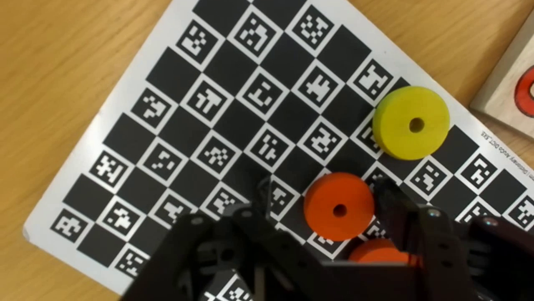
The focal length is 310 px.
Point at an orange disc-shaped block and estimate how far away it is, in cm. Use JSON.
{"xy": [327, 202], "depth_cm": 15.8}
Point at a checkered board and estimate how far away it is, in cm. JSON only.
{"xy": [238, 121], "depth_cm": 15.7}
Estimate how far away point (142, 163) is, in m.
0.160
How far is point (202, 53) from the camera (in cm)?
14.9
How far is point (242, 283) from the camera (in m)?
0.178
